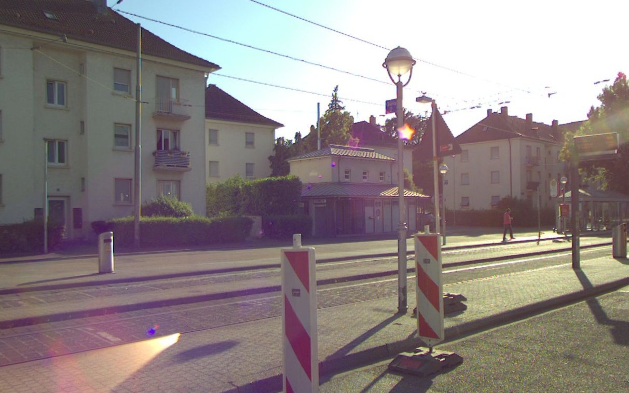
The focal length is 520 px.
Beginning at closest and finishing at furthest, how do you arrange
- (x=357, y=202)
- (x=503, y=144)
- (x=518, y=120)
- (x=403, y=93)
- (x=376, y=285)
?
(x=403, y=93) < (x=376, y=285) < (x=357, y=202) < (x=503, y=144) < (x=518, y=120)

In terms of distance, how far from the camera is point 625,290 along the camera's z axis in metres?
10.3

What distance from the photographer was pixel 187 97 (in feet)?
99.1

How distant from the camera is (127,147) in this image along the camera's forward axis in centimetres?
2758

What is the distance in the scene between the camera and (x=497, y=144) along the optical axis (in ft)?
211

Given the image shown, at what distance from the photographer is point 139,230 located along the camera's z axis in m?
23.2

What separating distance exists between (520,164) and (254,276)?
5577 cm

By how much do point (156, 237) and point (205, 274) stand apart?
36.7ft

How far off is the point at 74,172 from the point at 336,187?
15998 mm

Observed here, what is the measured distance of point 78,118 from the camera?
2618 cm

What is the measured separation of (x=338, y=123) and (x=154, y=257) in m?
47.5

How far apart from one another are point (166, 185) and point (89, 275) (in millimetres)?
17423

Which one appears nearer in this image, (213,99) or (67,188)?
(67,188)

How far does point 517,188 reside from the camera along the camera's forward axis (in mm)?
62451

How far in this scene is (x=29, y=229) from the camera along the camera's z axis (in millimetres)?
20167

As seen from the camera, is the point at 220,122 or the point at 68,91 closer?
the point at 68,91

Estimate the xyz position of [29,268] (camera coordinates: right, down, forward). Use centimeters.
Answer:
(-854, 207, 1483)

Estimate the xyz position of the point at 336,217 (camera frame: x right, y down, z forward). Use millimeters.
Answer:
(1329, 1297, 32871)

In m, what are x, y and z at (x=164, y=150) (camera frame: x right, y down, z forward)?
(-8.39, -2.47, 28.24)

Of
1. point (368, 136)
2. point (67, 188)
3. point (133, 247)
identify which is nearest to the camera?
point (133, 247)

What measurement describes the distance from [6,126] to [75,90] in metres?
4.11

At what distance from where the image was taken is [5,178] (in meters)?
23.2
